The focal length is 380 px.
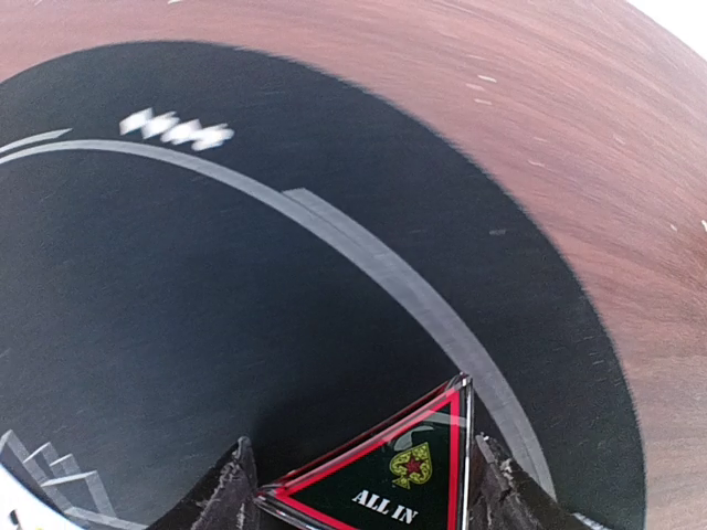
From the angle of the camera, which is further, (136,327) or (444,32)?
(444,32)

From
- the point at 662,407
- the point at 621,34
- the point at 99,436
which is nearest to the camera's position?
the point at 99,436

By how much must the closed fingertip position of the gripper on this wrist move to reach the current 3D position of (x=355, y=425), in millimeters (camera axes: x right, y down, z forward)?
(-3, -7, 10)

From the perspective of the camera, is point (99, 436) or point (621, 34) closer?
point (99, 436)

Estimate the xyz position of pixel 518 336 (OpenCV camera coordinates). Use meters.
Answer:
(0.052, 0.024, 0.112)

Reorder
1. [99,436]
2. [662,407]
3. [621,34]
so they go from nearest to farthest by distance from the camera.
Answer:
[99,436] → [662,407] → [621,34]

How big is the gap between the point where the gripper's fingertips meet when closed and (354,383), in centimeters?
2.3

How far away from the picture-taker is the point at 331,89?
124 mm

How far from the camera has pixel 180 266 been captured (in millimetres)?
106

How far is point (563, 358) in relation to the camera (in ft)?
0.37

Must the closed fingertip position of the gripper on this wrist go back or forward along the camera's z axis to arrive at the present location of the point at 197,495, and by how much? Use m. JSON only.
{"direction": "back", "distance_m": 0.030}

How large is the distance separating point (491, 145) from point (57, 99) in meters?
0.18

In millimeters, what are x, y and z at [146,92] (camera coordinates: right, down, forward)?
(-81, -65, 118)

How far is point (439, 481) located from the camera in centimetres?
8.9

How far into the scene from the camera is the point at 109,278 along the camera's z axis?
0.338 feet

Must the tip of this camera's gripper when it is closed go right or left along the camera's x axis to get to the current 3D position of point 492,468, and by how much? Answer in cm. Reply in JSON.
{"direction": "right", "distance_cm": 2.9}

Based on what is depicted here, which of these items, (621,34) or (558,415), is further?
(621,34)

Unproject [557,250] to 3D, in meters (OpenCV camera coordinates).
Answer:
(0.070, -0.004, 0.120)

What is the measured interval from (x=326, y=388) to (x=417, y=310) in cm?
3.5

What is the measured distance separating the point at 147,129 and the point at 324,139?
6.5cm

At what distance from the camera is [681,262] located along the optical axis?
129 mm

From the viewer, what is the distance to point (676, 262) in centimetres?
12.9

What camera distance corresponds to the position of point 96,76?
11.8 cm

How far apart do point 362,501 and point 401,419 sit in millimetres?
26

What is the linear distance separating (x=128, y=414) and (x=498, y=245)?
0.13 meters

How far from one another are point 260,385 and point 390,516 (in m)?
0.05

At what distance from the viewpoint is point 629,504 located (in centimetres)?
10.2
